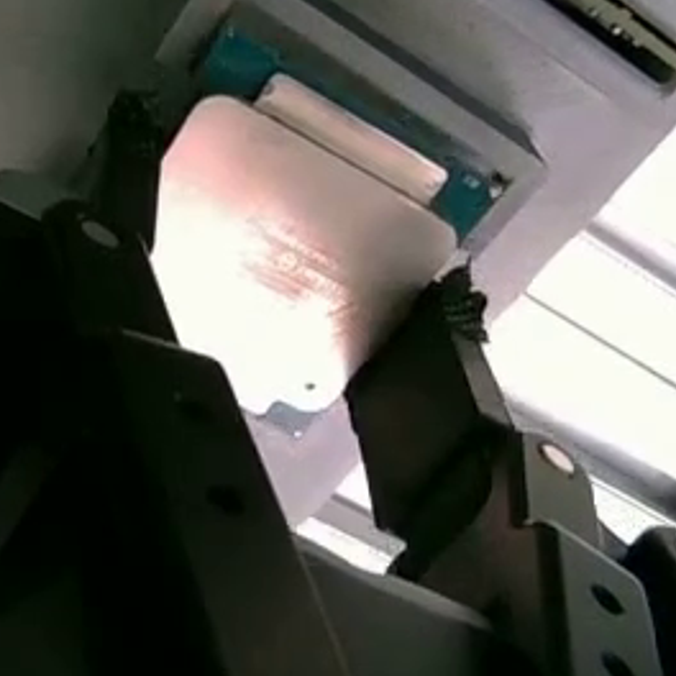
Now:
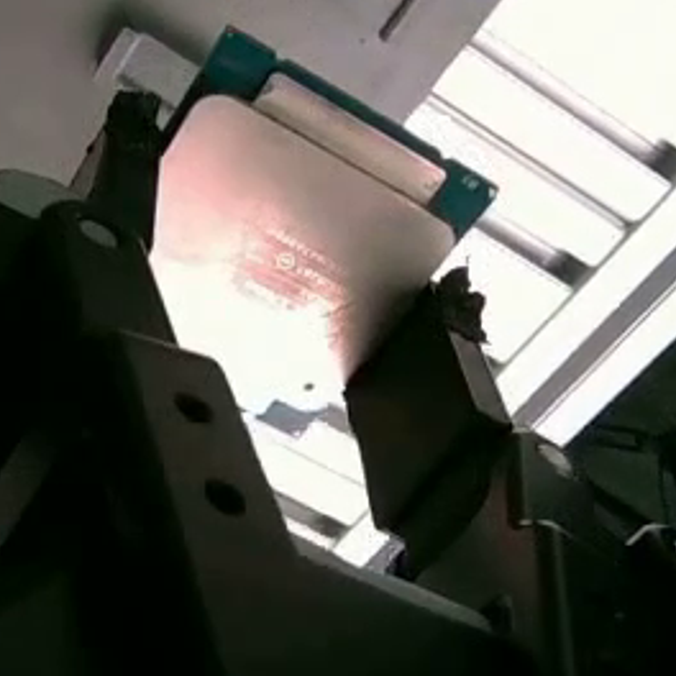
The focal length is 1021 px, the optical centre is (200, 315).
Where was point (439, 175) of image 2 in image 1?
moved
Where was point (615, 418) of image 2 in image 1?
hidden
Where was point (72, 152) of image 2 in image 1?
out of view
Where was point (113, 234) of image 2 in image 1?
on the gripper
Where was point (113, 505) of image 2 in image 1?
on the gripper
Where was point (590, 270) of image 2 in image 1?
out of view
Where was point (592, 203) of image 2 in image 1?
out of view
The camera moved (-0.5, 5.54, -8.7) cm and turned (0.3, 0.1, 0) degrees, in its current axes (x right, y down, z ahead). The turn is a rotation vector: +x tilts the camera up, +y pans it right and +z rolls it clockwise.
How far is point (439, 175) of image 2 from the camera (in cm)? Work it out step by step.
In image 1: it moved, so can't triangulate
Depth ≈ 14.1 cm
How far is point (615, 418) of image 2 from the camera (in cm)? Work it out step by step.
In image 1: hidden, so can't triangulate
Depth ≈ 134.2 cm
